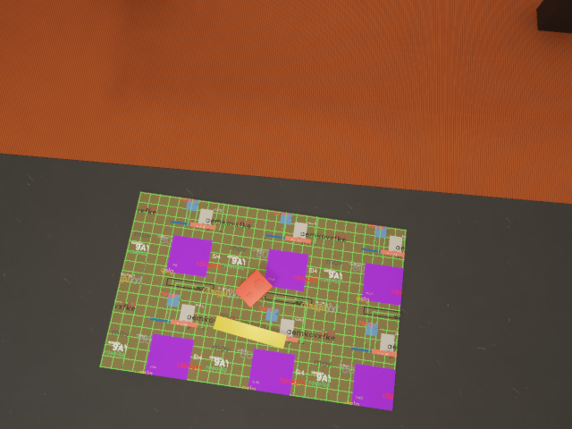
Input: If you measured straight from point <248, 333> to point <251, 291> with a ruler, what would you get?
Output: 3.3 in
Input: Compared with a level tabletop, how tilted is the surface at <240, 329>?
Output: 0°
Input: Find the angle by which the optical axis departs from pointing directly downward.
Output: 15°
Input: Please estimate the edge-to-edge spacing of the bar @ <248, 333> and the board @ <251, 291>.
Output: 1.3 in
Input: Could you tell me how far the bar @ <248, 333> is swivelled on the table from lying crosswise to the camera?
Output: 15°
